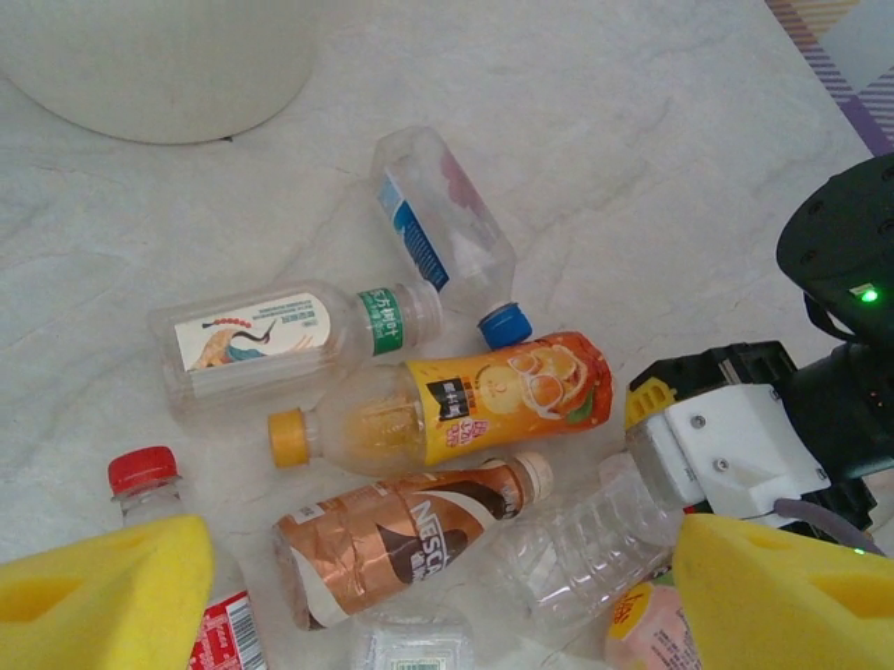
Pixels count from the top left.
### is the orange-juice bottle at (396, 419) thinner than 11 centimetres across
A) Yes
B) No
A

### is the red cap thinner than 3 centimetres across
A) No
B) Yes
B

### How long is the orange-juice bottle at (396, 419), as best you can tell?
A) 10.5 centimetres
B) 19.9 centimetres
B

